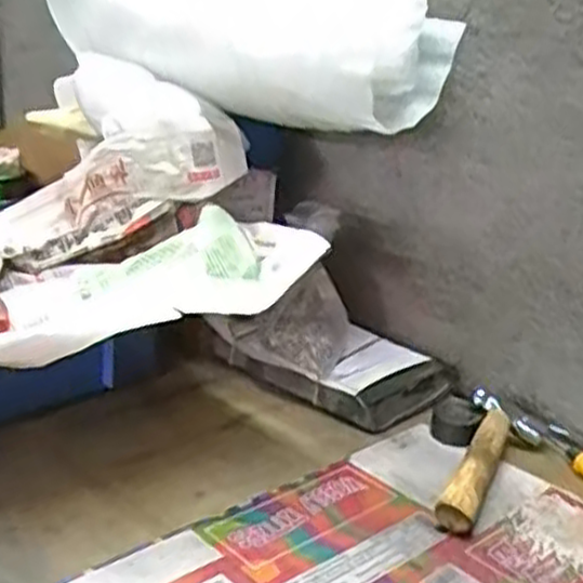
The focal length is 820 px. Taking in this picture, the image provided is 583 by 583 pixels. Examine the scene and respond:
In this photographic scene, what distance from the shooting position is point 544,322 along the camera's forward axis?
2.112ft

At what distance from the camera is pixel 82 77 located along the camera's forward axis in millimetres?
728

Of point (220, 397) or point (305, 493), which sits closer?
point (305, 493)

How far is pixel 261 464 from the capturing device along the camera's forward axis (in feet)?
1.882

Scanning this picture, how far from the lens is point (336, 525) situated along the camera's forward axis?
51.8 centimetres

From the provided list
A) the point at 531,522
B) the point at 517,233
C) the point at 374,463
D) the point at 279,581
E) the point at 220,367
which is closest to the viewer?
the point at 279,581

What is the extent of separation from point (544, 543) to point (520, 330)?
197 millimetres

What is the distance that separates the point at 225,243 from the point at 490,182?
8.88 inches

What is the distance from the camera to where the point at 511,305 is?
660mm

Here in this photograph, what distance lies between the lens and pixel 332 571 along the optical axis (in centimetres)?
47.2

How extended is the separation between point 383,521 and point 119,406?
0.807ft

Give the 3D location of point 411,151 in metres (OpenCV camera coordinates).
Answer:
(0.103, -0.119, 0.709)

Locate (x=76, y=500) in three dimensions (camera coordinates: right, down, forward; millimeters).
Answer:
(-138, 134, 522)

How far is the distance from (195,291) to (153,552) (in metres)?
0.163

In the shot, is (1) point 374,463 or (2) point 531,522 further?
(1) point 374,463

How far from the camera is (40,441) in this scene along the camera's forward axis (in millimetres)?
590

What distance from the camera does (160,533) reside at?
495mm

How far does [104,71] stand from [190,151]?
0.387ft

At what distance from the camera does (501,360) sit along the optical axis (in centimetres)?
67.3

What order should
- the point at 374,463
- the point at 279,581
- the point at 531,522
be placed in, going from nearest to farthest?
1. the point at 279,581
2. the point at 531,522
3. the point at 374,463

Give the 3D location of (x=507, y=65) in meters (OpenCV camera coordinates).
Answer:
(0.161, -0.168, 0.619)

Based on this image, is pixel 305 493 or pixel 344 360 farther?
pixel 344 360

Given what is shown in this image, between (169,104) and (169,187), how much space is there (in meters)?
0.071
